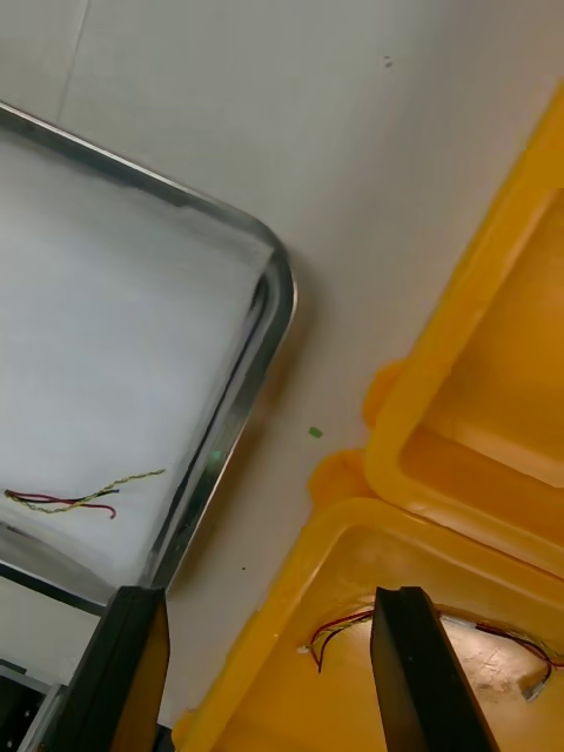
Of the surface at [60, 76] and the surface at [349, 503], the surface at [60, 76] is lower.
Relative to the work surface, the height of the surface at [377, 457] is 6.8 centimetres.
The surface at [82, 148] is 1.8 centimetres above the work surface.
